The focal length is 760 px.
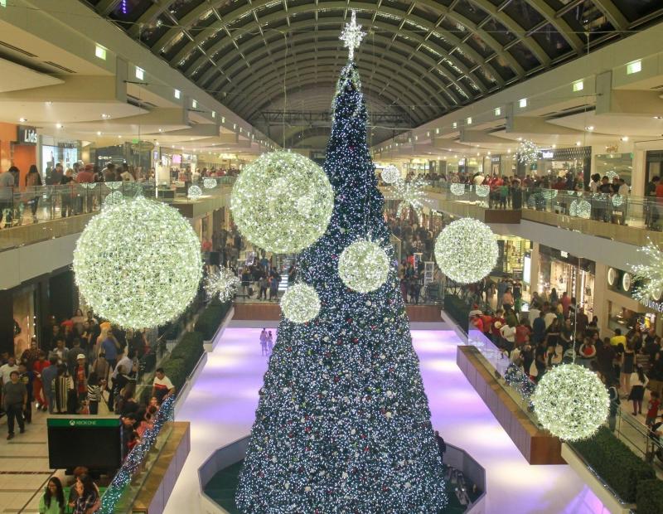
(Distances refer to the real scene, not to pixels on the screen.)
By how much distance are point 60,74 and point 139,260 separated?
825cm

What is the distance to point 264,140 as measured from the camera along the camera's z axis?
5616 cm

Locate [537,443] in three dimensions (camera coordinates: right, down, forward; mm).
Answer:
(3052, 2757, 11297)

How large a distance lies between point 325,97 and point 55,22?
165 feet

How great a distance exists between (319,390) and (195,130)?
64.6 feet

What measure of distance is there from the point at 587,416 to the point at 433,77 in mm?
31513

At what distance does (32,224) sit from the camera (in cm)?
1022

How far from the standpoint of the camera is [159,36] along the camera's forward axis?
21.3 metres

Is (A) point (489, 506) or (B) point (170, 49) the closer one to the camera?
(A) point (489, 506)

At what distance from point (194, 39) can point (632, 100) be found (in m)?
15.1

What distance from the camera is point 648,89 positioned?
13969mm

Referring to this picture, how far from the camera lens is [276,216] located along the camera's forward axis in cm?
718

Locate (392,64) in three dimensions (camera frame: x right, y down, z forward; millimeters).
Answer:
(3291, -10409, 41188)

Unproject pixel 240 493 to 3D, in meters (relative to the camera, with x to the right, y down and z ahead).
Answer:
(-1.20, 3.12, 10.05)

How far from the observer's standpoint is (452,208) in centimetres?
2544

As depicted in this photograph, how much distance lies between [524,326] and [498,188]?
6293mm

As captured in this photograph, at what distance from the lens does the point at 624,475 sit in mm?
8680

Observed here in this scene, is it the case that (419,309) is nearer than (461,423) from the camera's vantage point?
No

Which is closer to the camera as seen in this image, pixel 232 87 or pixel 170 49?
pixel 170 49

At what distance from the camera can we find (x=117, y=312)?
240 inches

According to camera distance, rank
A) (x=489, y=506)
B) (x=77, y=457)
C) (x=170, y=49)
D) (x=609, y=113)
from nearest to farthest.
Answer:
(x=77, y=457)
(x=489, y=506)
(x=609, y=113)
(x=170, y=49)

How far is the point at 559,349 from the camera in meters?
16.0

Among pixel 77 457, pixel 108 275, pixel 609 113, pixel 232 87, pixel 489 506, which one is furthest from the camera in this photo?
pixel 232 87
